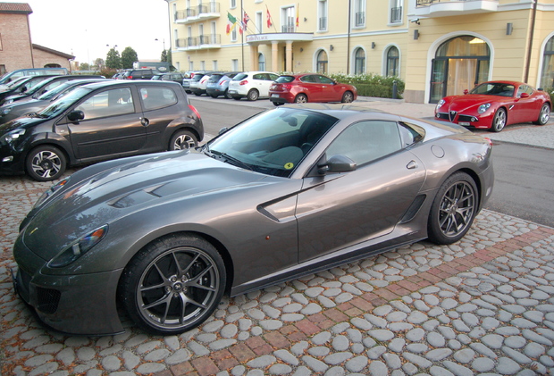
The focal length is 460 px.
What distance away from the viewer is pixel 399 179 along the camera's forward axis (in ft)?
13.5

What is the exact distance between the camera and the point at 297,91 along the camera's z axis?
69.5 ft

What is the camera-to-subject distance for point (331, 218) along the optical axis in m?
3.68

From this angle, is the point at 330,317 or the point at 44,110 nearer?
the point at 330,317

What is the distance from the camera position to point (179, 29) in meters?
58.0

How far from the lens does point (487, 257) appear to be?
14.7 ft

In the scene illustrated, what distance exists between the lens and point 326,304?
11.7 feet

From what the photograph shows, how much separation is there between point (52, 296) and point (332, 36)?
3370 cm

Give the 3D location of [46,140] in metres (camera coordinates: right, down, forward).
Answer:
(-3.70, -0.76, 7.36)

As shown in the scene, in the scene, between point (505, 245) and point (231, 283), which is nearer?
point (231, 283)

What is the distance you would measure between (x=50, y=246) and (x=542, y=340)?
3.39 metres

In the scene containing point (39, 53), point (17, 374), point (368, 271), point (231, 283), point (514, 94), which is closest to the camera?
point (17, 374)

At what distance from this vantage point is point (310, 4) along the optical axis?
35511mm

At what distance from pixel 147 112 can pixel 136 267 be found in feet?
19.3

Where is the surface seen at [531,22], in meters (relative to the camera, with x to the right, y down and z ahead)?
(10.51, -6.83, 18.86)

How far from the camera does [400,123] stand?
4525 mm

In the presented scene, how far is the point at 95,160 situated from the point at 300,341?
612 cm

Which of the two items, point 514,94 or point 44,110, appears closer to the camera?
point 44,110

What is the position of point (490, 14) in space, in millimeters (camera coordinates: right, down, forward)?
(9418, -7661, 20175)

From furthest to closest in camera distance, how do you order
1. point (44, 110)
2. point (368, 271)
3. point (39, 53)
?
1. point (39, 53)
2. point (44, 110)
3. point (368, 271)

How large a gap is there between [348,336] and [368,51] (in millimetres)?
30592

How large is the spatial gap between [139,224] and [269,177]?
111 cm

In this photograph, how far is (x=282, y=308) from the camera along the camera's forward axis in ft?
11.6
